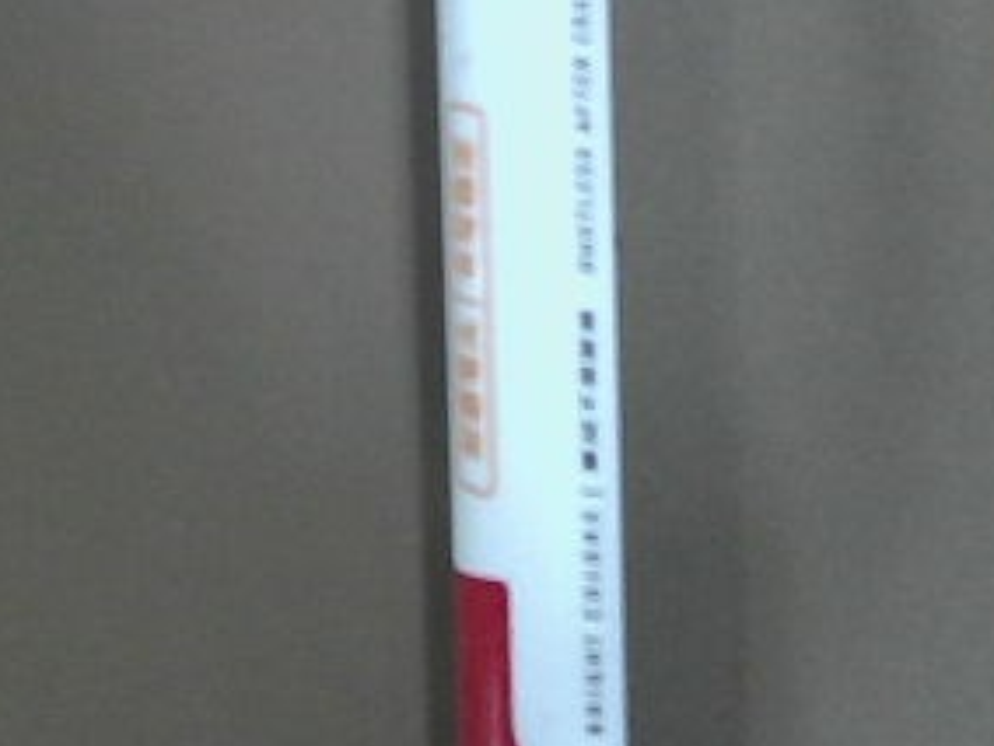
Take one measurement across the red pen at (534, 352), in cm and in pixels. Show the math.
Physical span ≈ 1.5 cm
Edges: (449, 355), (617, 350)
Apparent span = √((617 - 449)² + (355 - 350)²) = 168 px
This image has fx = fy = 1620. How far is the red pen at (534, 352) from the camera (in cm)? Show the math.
Distance = focal length × physical span / apparent span = 1620 × 1.5 / 168 = 14.5 cm
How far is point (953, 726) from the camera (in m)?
0.154
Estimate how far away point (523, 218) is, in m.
0.138
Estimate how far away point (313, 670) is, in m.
0.156
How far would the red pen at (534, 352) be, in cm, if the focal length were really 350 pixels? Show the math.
Distance = focal length × physical span / apparent span = 350 × 1.5 / 168 = 3.1 cm
